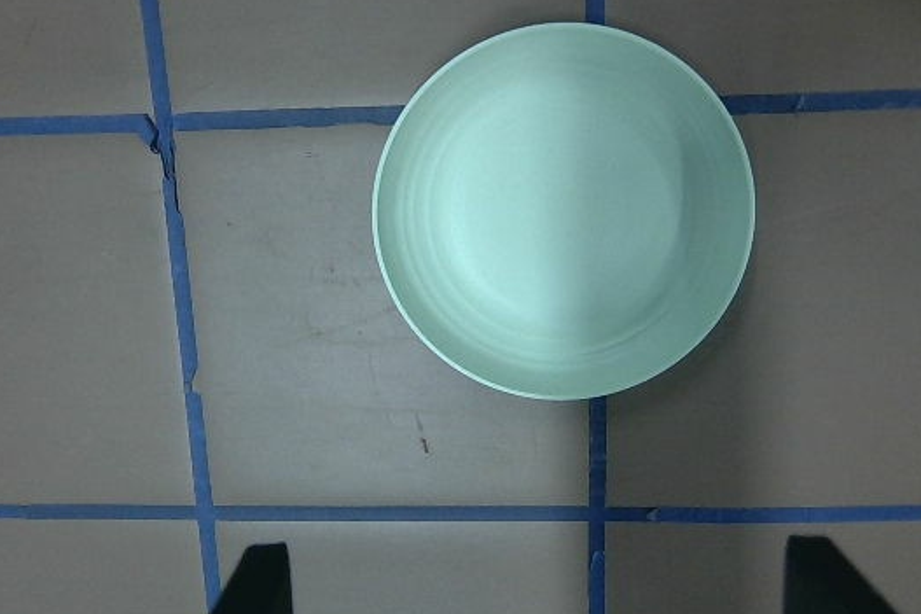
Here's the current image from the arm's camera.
Q: Give the depth of the pale green plate seen at [567, 209] relative to the camera. In inches, please.
A: 17.6 inches.
Q: The pale green plate seen at [567, 209] width (inches)?
A: 7.9 inches.
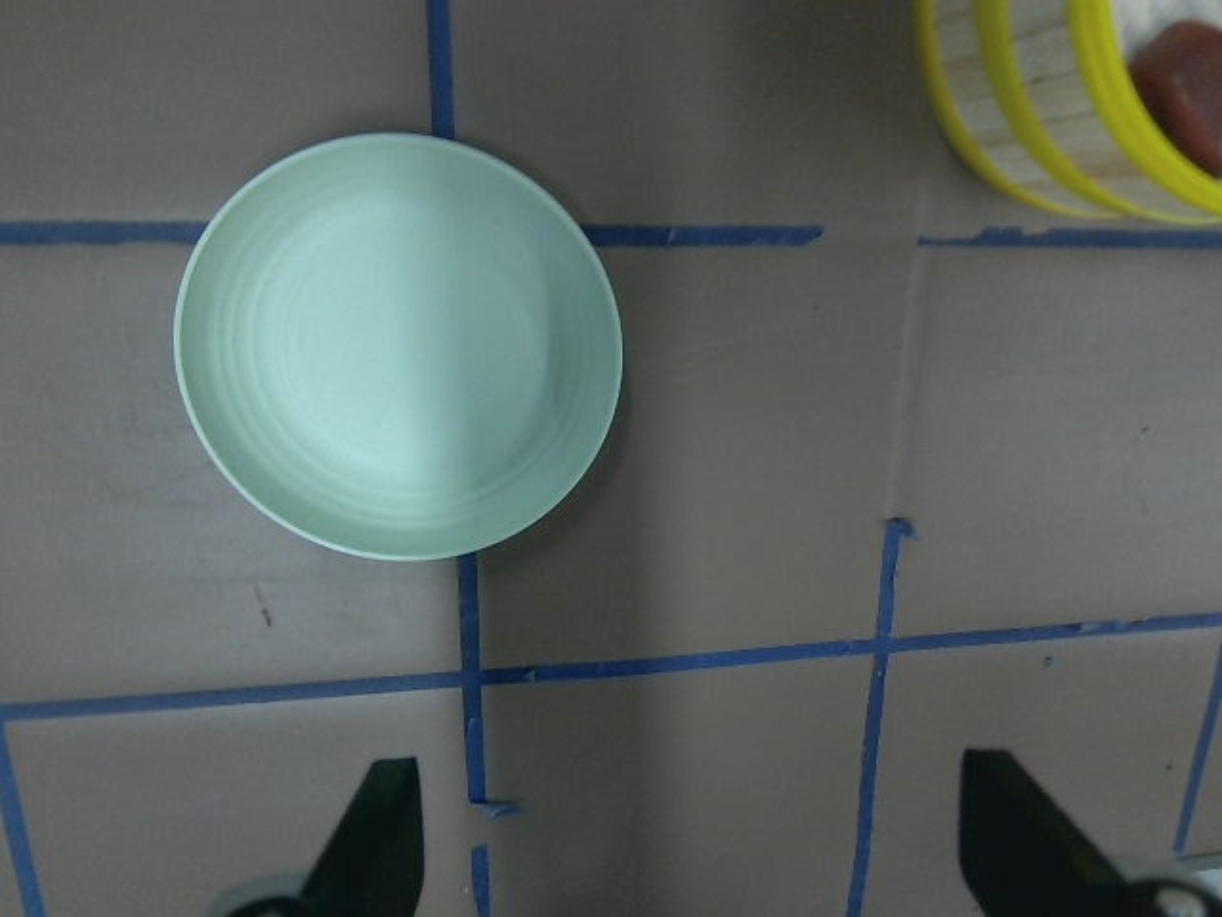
Q: Give the depth of the plate seen at [396, 342] relative to the camera. In inches, please.
A: 16.8 inches.
Q: The plate seen at [396, 342] width (inches)?
A: 7.9 inches.
